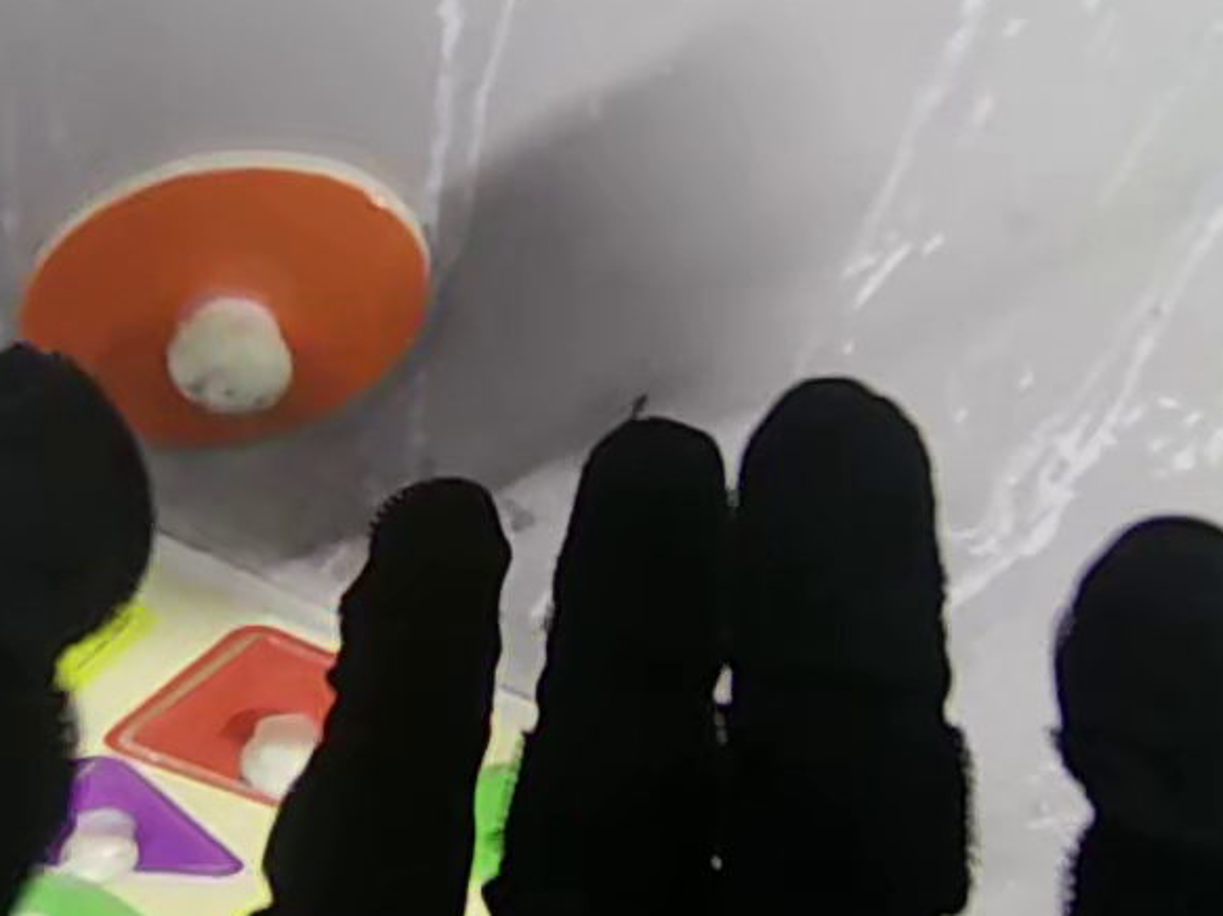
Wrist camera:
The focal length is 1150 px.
Q: Were both items moved onto the same ray from the camera without changing their distances, which would be the occluder, the purple triangle or the white knob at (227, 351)?
A: the white knob
Q: If this photo were converted to a disparity image with closer points shown lighter, which would be darker, the white knob or the purple triangle?
A: the purple triangle
Q: From the middle of the image, which direction, right or left, should a sideways sweep go so that it reaches the border having never met the white knob?
A: right
Q: If you spun the picture half a turn, which of the purple triangle or the white knob would sit lower in the frame?
A: the white knob
